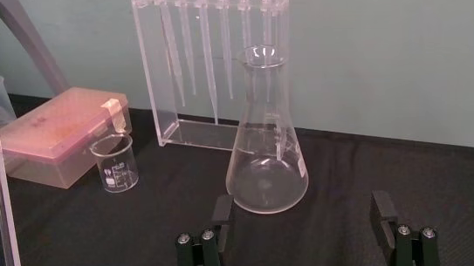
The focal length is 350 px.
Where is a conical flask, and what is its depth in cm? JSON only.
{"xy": [266, 173], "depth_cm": 33.2}
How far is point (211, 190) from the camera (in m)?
0.359
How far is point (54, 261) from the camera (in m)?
0.288
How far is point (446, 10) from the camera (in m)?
0.578
